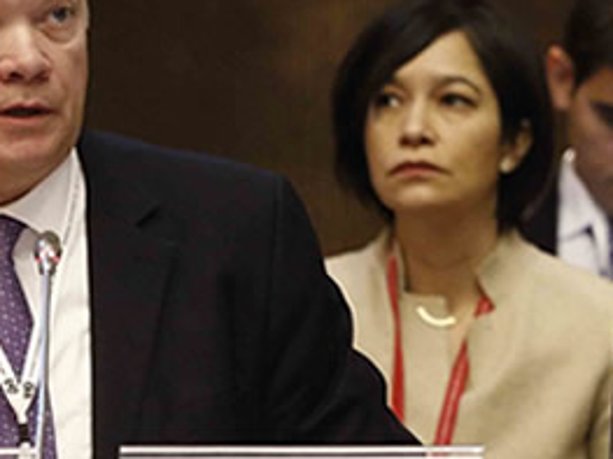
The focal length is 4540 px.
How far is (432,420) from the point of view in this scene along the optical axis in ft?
24.9

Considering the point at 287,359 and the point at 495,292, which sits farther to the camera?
the point at 495,292

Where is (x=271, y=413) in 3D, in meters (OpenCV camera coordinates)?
(-0.04, 0.22, 5.48)

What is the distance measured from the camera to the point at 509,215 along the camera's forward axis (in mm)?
8141

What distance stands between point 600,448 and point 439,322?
19.8 inches

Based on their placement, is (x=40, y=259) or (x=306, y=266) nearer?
(x=40, y=259)

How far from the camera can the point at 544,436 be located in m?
7.41

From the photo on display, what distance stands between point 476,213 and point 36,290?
2746 millimetres

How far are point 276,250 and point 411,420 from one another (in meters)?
2.05

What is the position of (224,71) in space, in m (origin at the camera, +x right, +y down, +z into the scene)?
(-0.20, -0.38, 10.90)

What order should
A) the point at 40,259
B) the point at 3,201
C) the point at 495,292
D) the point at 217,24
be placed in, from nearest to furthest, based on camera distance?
1. the point at 40,259
2. the point at 3,201
3. the point at 495,292
4. the point at 217,24

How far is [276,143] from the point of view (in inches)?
429

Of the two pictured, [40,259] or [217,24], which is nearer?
[40,259]

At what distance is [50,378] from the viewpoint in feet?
17.4

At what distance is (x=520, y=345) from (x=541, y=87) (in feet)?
2.48

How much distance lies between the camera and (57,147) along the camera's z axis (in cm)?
532

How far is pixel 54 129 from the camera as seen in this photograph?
5.28 meters

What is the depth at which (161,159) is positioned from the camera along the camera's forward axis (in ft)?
18.8

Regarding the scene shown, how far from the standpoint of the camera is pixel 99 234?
5487mm

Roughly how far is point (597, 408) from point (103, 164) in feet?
6.88

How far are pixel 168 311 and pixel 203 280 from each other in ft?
0.24

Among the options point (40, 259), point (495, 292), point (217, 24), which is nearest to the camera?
point (40, 259)

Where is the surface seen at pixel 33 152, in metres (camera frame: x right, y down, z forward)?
(-0.31, -0.09, 5.25)
